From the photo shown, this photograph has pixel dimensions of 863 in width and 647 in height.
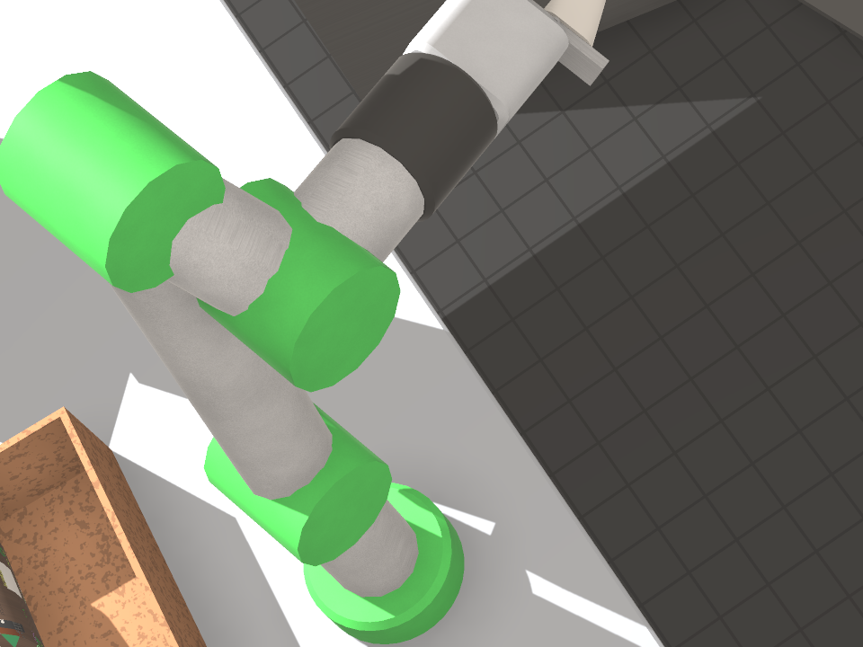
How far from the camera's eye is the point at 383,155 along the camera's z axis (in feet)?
4.364

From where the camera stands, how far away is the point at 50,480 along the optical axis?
69.57 inches

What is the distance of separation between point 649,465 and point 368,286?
129.9cm

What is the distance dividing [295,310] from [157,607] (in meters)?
0.414

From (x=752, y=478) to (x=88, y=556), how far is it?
3.021 ft

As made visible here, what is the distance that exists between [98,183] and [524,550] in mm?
523

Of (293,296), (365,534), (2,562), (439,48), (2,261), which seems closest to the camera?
(293,296)

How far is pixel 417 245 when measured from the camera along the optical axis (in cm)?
271.7

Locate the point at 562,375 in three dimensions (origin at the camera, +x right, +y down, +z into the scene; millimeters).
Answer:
(117, 46, 2626)

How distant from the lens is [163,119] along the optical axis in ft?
6.104

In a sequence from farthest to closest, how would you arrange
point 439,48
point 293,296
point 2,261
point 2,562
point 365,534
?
point 2,261 > point 2,562 > point 365,534 > point 439,48 > point 293,296

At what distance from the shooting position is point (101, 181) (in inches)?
48.48

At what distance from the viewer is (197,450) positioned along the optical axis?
176.4 centimetres

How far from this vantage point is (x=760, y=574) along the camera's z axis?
8.213 ft

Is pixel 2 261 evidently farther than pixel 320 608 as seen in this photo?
Yes

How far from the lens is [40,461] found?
1743 mm

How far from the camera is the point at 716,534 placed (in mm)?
2528

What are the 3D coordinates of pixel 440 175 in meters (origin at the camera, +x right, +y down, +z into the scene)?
(0.004, -0.067, 1.340)

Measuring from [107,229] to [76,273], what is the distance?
0.613 metres

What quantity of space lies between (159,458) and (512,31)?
0.490m

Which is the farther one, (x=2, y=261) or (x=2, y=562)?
(x=2, y=261)

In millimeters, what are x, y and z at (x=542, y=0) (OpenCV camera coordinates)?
(101, -294, 2672)
